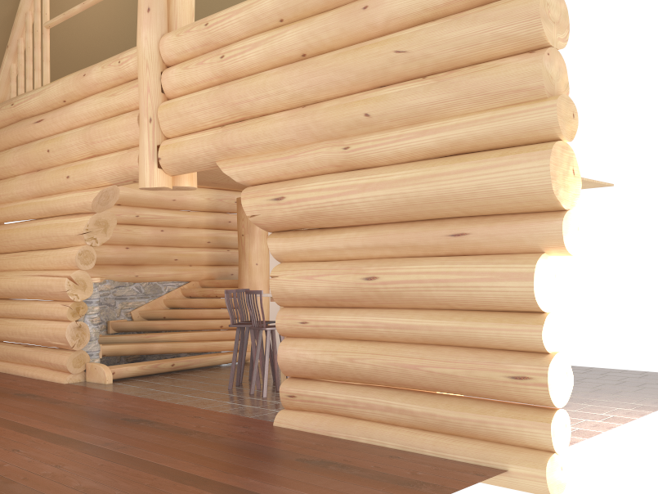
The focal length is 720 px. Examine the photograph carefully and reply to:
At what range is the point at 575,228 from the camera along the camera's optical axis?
5.48 m

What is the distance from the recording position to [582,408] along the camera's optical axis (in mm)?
7861

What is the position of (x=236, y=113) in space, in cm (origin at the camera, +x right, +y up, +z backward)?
(-101, 145, -793)

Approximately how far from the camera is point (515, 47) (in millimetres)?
5676

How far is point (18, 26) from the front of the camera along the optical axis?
1195cm

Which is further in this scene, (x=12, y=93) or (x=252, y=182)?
(x=12, y=93)

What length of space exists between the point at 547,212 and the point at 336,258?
217cm

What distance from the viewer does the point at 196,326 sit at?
12.5 m

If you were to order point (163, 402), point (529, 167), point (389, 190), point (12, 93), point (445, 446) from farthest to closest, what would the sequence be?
1. point (12, 93)
2. point (163, 402)
3. point (389, 190)
4. point (445, 446)
5. point (529, 167)

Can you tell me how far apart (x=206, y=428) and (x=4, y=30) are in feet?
27.3

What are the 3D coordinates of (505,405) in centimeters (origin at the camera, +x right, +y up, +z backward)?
(138, -123, -563)

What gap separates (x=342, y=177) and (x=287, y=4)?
78.5 inches

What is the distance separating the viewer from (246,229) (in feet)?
41.9

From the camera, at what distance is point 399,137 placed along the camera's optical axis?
6.33 m

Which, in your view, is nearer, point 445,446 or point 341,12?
point 445,446

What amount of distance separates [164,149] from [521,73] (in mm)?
4714

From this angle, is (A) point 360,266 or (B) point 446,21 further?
(A) point 360,266

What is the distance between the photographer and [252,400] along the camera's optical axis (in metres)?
8.69

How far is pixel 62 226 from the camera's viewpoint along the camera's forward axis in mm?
10667

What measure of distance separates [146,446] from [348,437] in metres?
1.79

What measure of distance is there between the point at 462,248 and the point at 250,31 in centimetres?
359

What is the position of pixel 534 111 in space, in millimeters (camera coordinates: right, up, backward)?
(1545, 1014, -5462)

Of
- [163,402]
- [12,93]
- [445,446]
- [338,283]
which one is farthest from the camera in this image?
[12,93]
